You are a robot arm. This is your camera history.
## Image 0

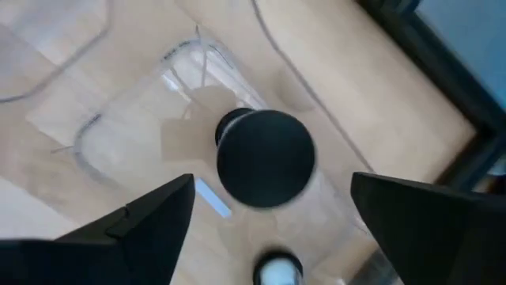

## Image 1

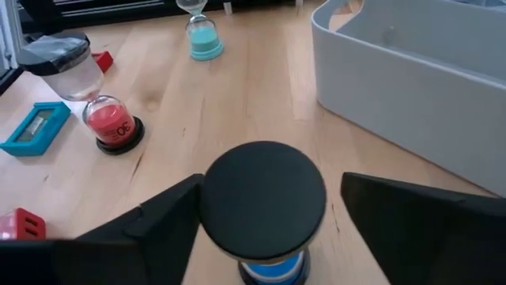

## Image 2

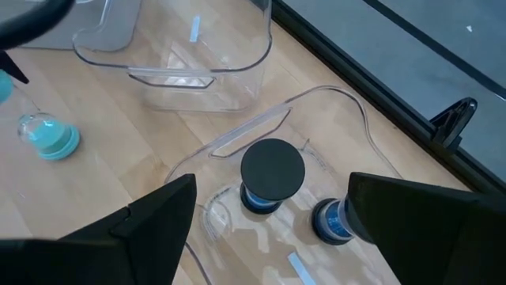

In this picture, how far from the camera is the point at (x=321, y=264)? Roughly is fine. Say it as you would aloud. Twenty-six centimetres
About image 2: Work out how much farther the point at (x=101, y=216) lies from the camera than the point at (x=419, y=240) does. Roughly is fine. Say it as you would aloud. Nineteen centimetres
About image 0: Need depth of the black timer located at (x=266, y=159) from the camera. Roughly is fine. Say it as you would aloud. Twelve centimetres
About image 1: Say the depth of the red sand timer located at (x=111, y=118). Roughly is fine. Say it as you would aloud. Twenty-three centimetres
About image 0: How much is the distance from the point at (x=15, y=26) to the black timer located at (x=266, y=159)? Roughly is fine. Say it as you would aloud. Twenty-one centimetres
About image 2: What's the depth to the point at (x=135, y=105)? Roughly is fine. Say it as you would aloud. Thirty-one centimetres
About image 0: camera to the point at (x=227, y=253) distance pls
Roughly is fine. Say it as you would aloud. Twenty-three centimetres
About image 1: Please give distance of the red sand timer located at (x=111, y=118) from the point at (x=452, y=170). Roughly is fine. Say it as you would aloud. Twenty-eight centimetres
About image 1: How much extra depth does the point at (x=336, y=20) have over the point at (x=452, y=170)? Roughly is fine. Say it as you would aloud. Fifteen centimetres
